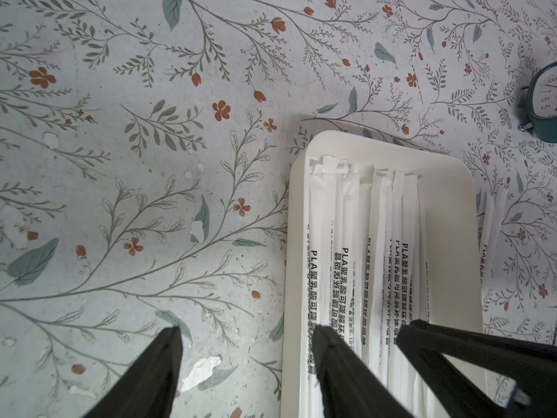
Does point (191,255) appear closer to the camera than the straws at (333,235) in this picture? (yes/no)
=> yes
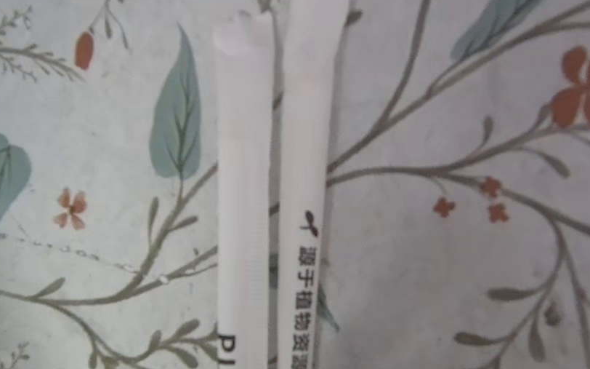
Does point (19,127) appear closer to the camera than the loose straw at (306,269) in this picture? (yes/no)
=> no
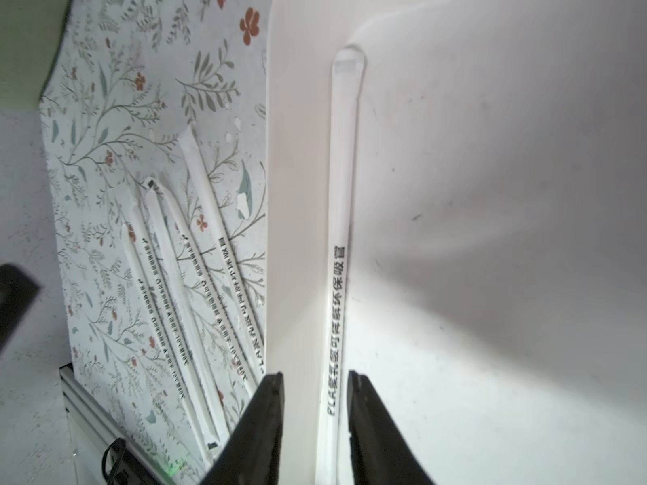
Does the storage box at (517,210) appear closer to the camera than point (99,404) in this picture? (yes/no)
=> yes
